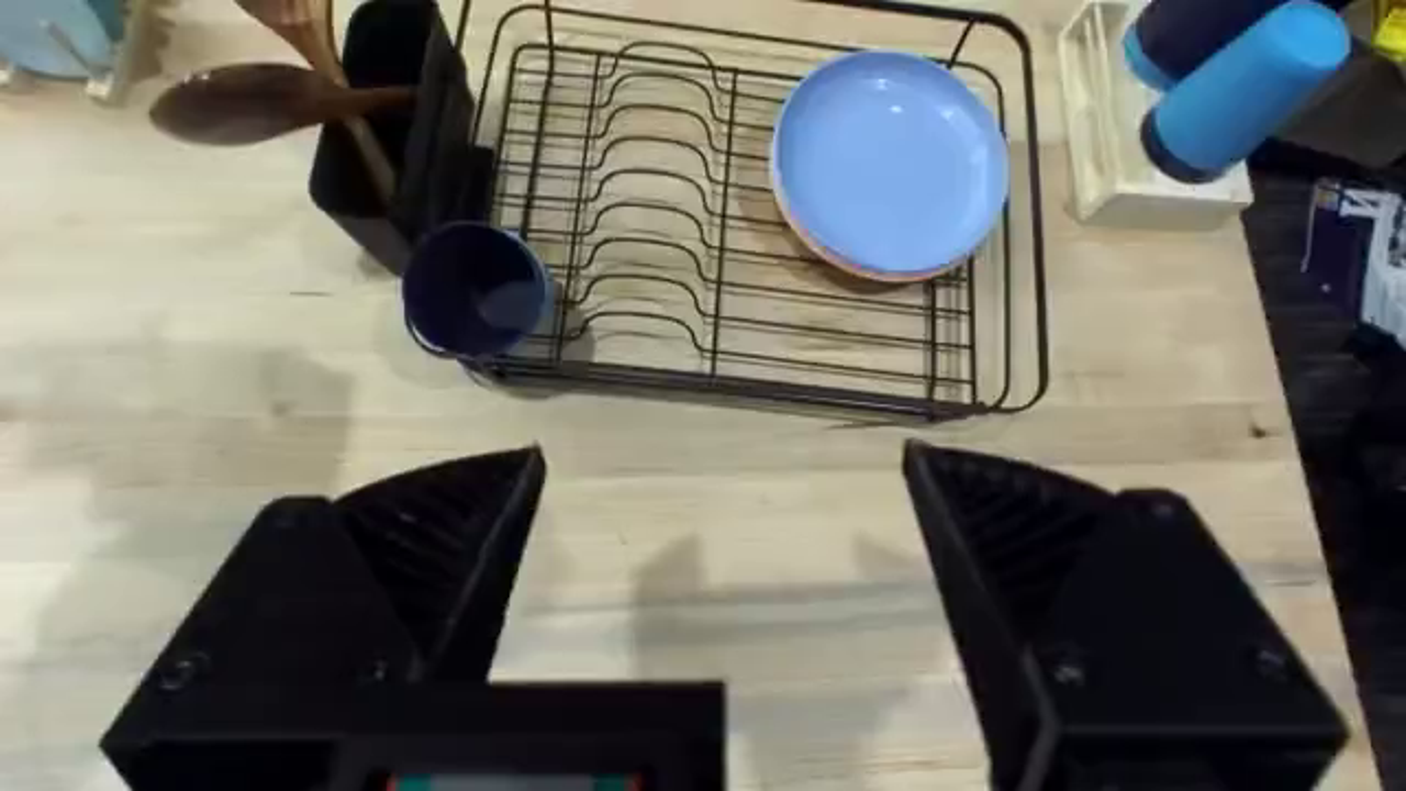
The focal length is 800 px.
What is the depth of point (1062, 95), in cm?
67.6
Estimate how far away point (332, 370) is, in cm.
55.9
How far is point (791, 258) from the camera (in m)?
0.615
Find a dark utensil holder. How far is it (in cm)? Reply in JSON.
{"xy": [398, 47], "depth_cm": 52.1}
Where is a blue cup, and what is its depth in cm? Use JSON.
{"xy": [475, 284], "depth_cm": 51.7}
